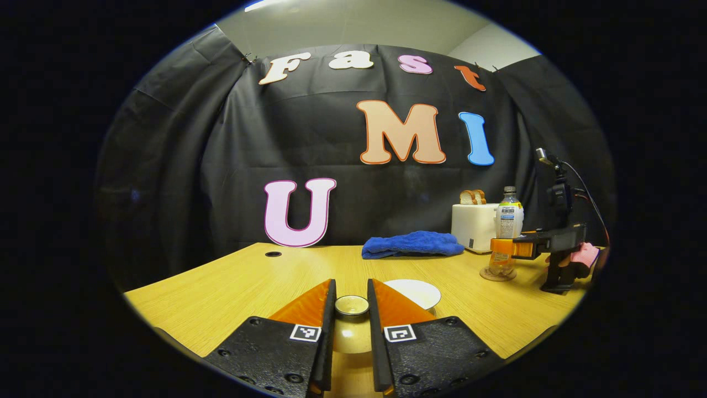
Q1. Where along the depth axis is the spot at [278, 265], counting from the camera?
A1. 405 mm

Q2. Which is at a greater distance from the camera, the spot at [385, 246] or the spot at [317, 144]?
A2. the spot at [317, 144]

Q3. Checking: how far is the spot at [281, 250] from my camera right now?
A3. 560 mm

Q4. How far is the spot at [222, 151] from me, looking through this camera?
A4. 569 mm

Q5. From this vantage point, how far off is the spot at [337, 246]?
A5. 644 mm

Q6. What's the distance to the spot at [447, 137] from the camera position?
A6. 646 mm

